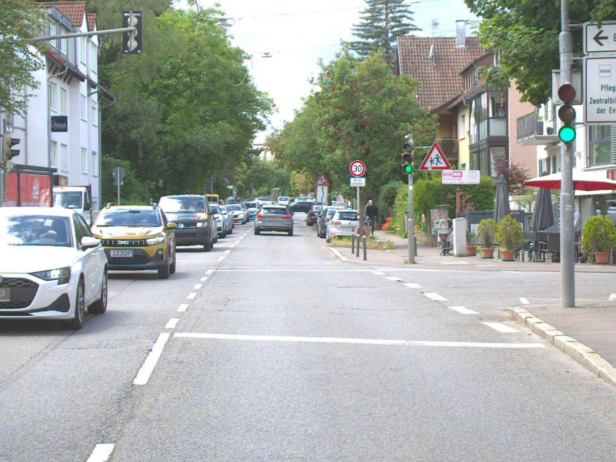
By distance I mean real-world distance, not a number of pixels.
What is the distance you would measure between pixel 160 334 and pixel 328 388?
4.79m

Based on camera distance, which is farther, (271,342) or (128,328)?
(128,328)

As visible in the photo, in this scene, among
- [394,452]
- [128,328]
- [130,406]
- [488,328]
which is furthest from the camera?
[488,328]

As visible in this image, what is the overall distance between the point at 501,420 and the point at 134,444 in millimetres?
2943

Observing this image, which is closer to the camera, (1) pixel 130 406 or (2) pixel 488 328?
(1) pixel 130 406

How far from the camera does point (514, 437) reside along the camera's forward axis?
34.4 ft

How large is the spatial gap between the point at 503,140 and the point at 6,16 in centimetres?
4268

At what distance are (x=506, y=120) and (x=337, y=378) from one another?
56519 millimetres

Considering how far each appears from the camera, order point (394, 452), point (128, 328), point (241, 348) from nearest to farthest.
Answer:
point (394, 452) → point (241, 348) → point (128, 328)

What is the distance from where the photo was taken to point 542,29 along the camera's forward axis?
22978 millimetres

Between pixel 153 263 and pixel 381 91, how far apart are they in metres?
27.0

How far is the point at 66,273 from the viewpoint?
17451 mm

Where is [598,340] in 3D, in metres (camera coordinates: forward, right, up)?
(16.51, 3.16, -1.19)

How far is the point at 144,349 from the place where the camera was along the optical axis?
51.4 ft

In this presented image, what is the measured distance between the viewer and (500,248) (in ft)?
142

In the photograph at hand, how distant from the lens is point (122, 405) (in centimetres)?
1126

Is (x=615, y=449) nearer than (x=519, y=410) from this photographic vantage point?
Yes

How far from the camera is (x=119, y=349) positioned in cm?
1570

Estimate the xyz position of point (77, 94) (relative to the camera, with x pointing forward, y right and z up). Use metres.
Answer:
(72.52, -11.10, 6.53)

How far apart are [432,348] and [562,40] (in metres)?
8.22

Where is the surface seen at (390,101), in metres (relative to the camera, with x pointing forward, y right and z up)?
(55.14, 3.01, 4.69)

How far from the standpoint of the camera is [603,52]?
68.4 feet

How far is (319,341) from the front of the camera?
670 inches
